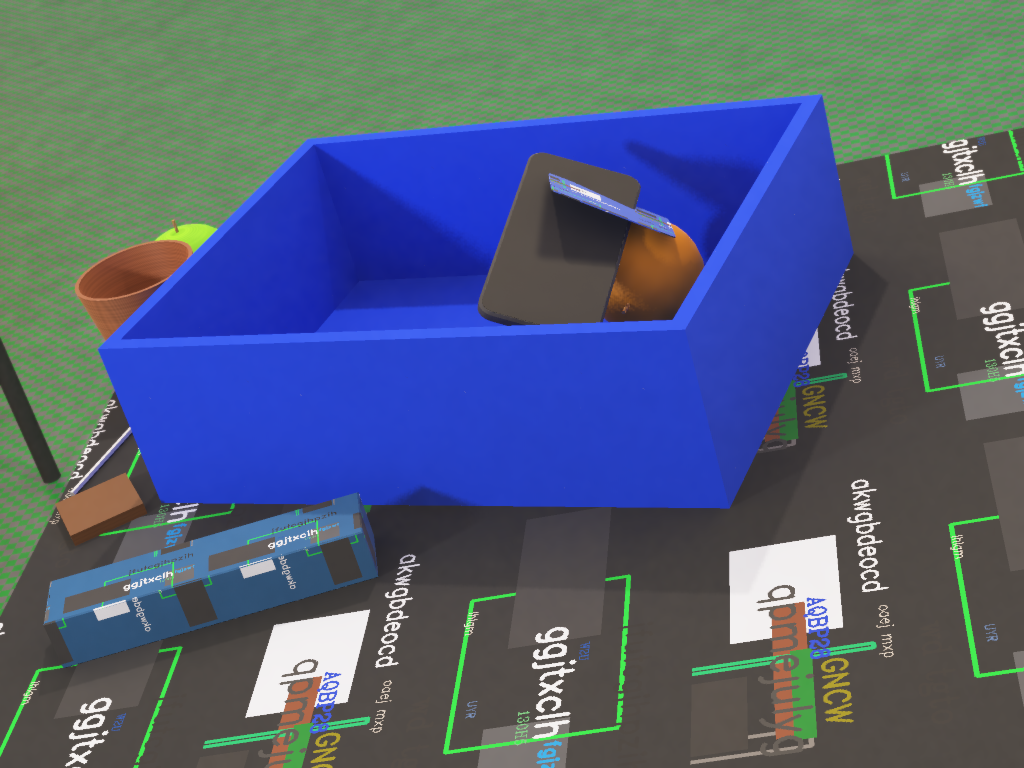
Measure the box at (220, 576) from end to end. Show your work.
True span ≈ 19.8 cm
Edges: (45, 628), (372, 533)
Span in the image = √((372 − 45)² + (628 − 533)²) = 341 px
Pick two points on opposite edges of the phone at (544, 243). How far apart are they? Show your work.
True span ≈ 7.6 cm
Edges: (503, 232), (618, 265)
Span in the image = √((618 − 503)² + (265 − 232)²) = 120 px
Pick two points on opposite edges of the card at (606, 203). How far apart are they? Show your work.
True span ≈ 8.6 cm
Edges: (550, 181), (672, 229)
Span in the image = √((672 − 550)² + (229 − 181)²) = 131 px
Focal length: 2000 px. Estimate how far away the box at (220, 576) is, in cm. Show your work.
Depth = focal length × true span / span in the image = 2000 × 19.8 / 341 = 116.1 cm
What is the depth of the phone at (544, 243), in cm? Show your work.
Depth = focal length × true span / span in the image = 2000 × 7.6 / 120 = 126.7 cm
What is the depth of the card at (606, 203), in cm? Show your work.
Depth = focal length × true span / span in the image = 2000 × 8.6 / 131 = 131.3 cm
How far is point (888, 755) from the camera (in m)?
0.936
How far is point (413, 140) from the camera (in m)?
1.447
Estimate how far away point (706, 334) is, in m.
1.119
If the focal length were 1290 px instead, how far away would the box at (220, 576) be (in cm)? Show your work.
Depth = focal length × true span / span in the image = 1290 × 19.8 / 341 = 74.9 cm
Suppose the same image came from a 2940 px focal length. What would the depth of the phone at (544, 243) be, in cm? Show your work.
Depth = focal length × true span / span in the image = 2940 × 7.6 / 120 = 186.2 cm
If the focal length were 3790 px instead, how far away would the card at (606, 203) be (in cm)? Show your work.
Depth = focal length × true span / span in the image = 3790 × 8.6 / 131 = 248.8 cm
